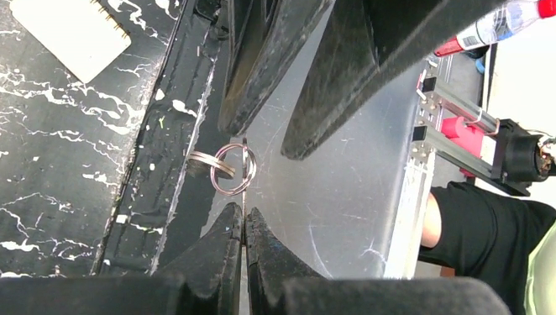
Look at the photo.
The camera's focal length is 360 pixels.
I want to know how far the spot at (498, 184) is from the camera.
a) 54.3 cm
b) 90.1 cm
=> b)
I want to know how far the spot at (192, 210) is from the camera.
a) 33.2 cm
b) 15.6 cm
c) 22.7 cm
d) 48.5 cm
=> d)
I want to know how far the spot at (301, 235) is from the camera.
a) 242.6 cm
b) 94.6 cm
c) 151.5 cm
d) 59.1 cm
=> d)
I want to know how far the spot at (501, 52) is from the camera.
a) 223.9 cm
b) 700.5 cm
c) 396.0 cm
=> a)
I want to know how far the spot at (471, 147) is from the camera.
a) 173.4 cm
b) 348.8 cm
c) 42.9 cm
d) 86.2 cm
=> d)
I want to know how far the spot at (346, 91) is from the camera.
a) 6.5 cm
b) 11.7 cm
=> b)
